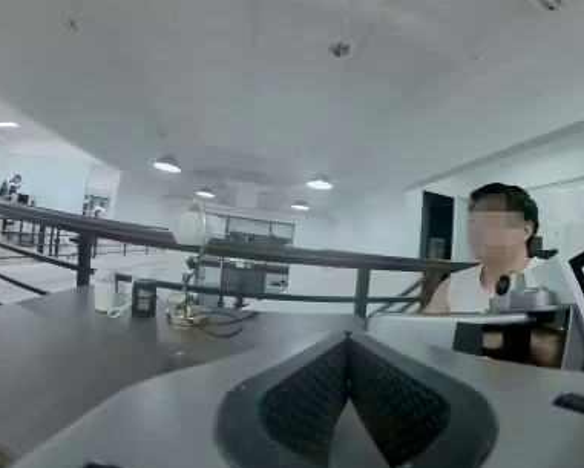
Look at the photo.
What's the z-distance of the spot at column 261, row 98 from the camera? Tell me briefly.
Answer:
In camera coordinates, the spot at column 261, row 98 has a depth of 137.6 in.
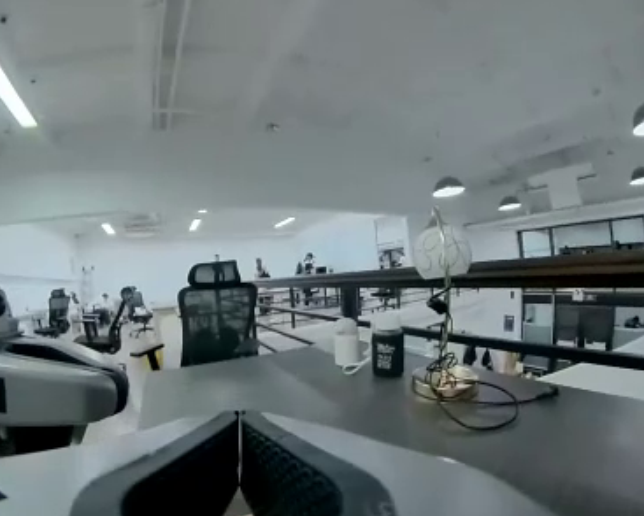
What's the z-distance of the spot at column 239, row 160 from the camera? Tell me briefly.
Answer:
In camera coordinates, the spot at column 239, row 160 has a depth of 132.3 in.
